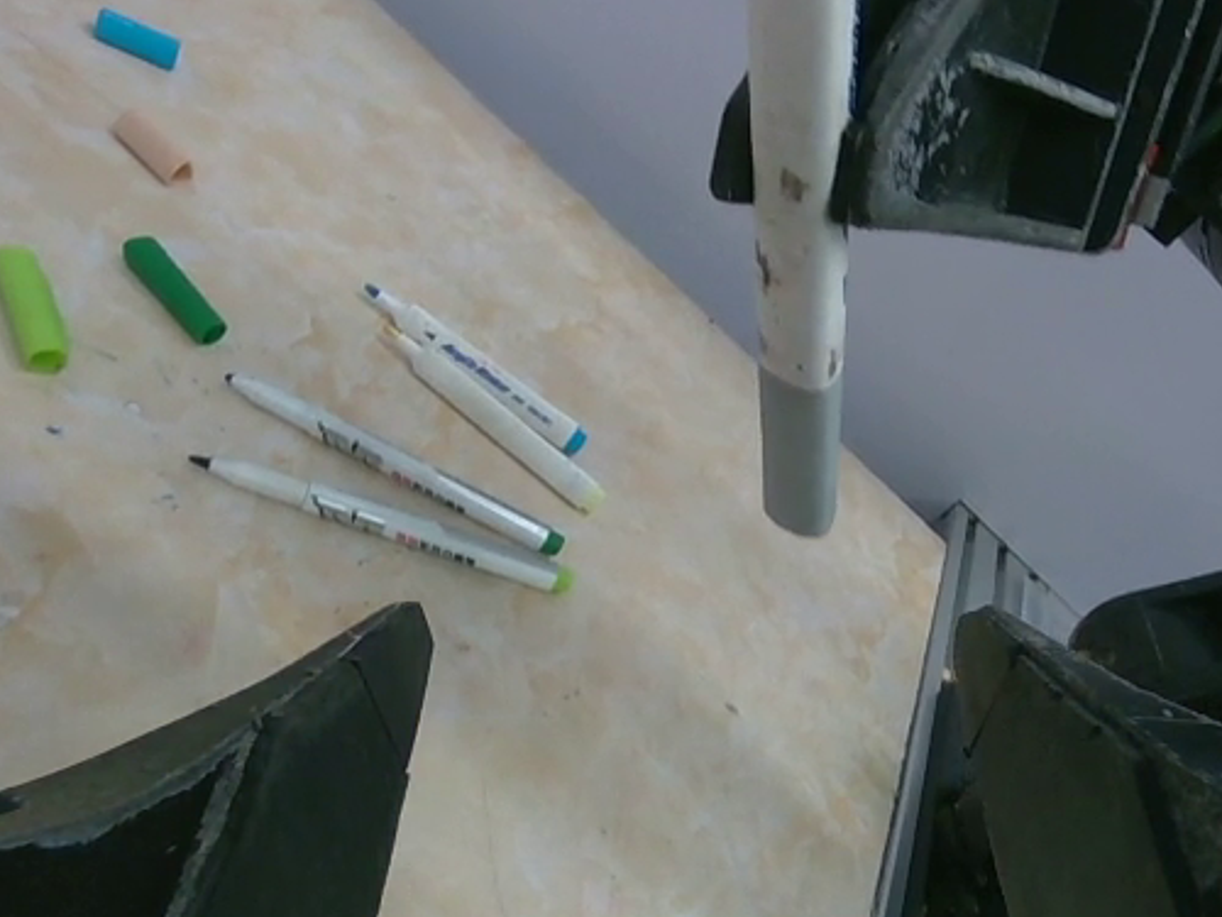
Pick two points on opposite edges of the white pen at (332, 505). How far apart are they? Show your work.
Real size ≈ 13.4 cm
Endpoints: (189, 459), (570, 582)
Size in pixels = √((570 − 189)² + (582 − 459)²) = 400 px
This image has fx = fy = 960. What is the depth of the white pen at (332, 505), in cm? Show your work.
Depth = focal length × real size / size in pixels = 960 × 13.4 / 400 = 32.2 cm
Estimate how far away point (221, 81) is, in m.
0.434
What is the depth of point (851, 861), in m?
0.369
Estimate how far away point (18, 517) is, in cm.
24.6
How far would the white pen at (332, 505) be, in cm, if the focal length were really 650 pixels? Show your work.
Depth = focal length × real size / size in pixels = 650 × 13.4 / 400 = 21.8 cm
